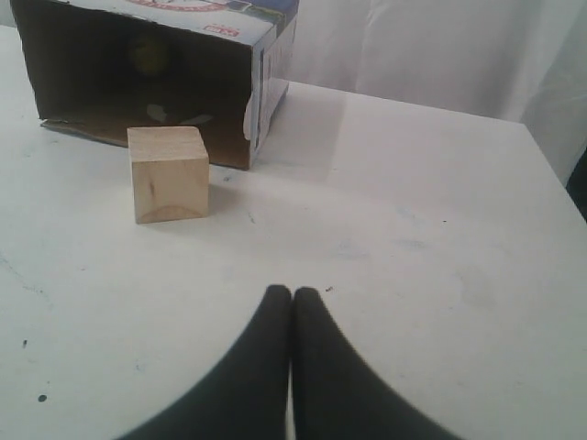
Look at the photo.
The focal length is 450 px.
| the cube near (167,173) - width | 6.0 centimeters |
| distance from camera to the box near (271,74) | 49.7 centimeters |
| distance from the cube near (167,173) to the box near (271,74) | 19.2 centimeters |
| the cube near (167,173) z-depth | 36.5 centimeters |
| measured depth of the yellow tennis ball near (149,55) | 61.0 centimeters |
